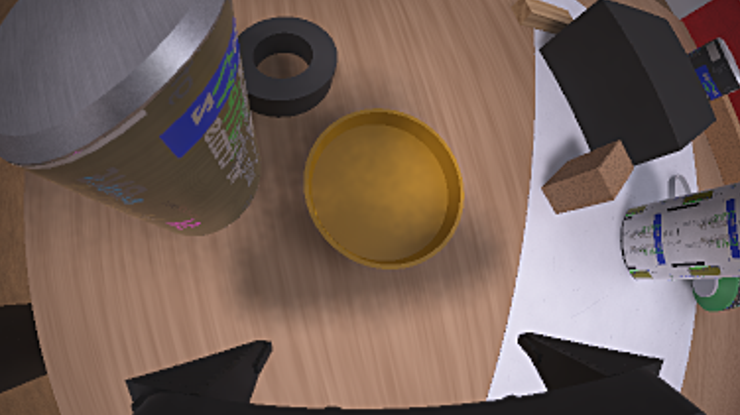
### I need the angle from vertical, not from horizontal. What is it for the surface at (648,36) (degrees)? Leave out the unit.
90

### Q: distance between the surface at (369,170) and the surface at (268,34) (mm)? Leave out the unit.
95

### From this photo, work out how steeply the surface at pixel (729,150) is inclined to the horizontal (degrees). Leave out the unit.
89

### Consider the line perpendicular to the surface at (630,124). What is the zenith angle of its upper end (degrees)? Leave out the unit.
90

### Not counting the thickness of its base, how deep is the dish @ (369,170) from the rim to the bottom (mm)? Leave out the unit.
11

